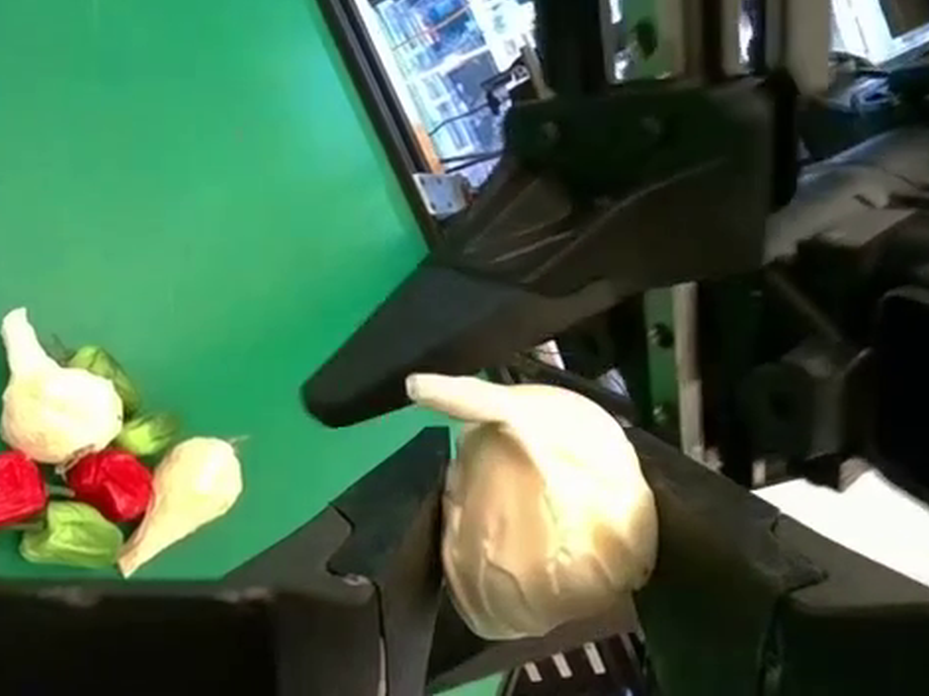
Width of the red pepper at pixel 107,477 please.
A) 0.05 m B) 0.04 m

B

